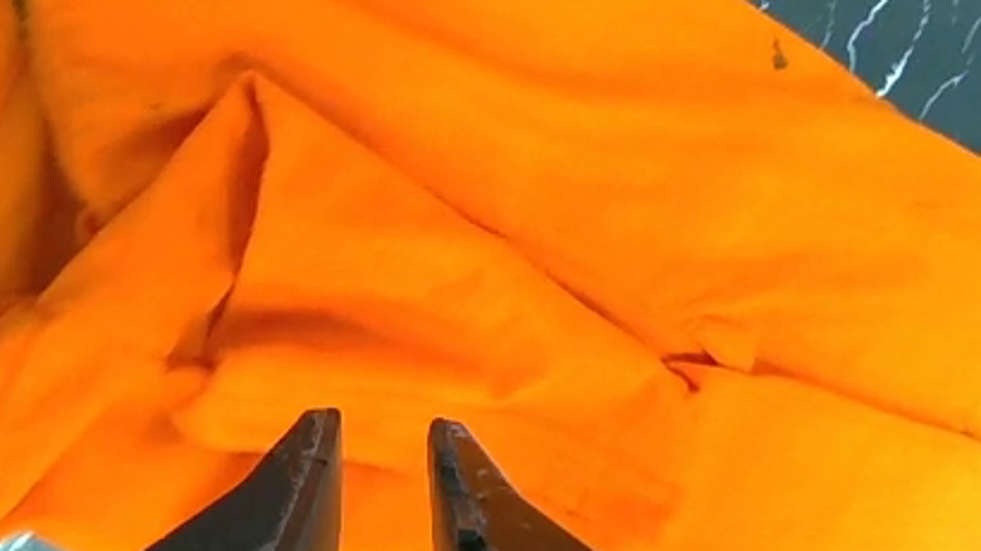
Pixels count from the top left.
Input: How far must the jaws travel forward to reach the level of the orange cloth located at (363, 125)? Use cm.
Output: 8.8 cm
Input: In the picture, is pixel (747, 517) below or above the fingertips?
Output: below
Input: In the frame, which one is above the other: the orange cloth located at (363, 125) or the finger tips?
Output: the orange cloth located at (363, 125)
